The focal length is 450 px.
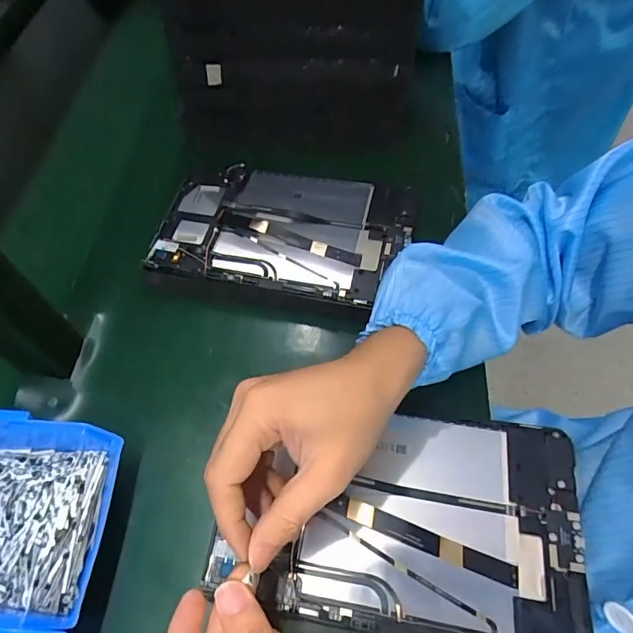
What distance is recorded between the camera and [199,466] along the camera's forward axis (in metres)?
0.343

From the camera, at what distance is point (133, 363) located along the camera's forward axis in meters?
0.392

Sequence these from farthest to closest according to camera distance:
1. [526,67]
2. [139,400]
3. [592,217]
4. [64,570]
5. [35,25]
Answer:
[35,25] > [526,67] > [139,400] > [592,217] > [64,570]

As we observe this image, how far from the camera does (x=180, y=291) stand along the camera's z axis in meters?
0.414

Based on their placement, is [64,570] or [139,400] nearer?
[64,570]

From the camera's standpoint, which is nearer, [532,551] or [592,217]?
[532,551]

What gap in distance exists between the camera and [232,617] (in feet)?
0.695

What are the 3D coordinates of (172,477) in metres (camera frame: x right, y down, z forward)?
(-0.113, 0.126, 0.336)

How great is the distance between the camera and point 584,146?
2.951 ft

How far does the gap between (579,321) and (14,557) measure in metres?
0.455

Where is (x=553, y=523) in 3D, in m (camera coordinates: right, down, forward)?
(0.156, 0.138, 0.300)

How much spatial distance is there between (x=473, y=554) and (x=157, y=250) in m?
0.365

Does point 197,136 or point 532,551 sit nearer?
point 532,551

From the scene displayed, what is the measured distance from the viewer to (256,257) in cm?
43.2

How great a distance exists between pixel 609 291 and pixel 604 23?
581mm

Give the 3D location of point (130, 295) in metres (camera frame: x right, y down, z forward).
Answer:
(-0.178, -0.020, 0.420)

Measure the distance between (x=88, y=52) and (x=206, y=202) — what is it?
30.74 inches

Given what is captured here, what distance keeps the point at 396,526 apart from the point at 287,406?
0.135 m

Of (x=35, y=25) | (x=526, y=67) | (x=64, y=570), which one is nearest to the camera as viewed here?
(x=64, y=570)

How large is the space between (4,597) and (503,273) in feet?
1.325

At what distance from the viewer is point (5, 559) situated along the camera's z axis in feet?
0.942

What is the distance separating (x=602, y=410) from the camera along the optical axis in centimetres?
104.6

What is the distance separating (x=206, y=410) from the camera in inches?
14.52
